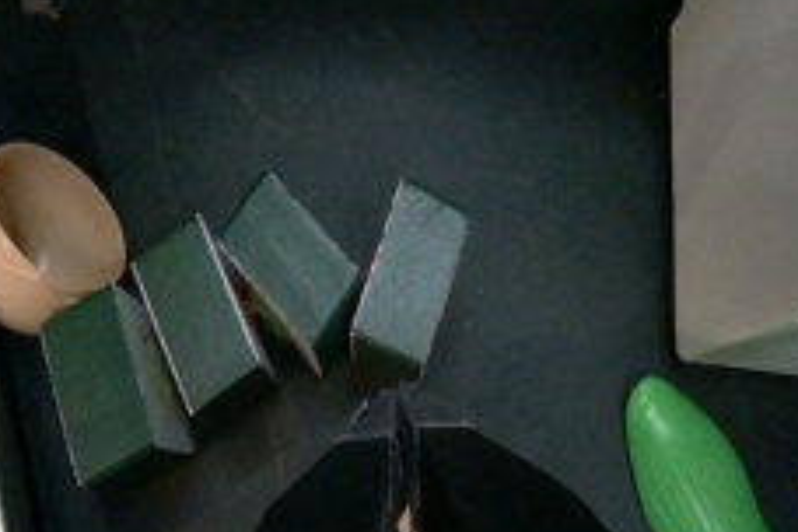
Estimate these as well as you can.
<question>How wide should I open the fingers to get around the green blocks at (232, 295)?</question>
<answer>0.022 m</answer>
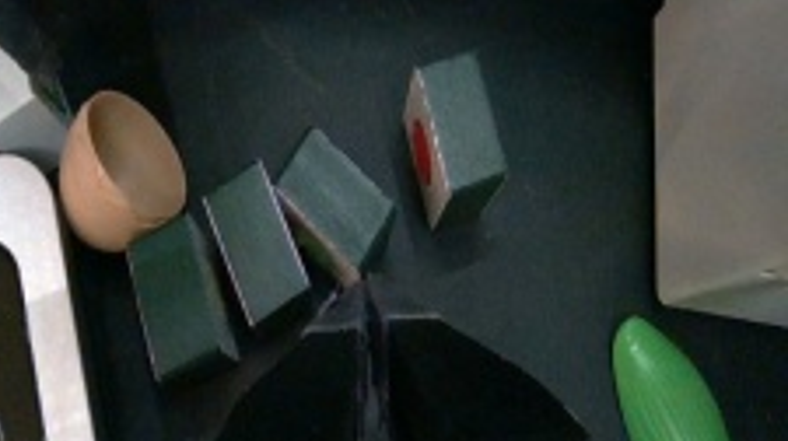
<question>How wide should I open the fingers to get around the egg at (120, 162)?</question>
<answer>0.042 m</answer>
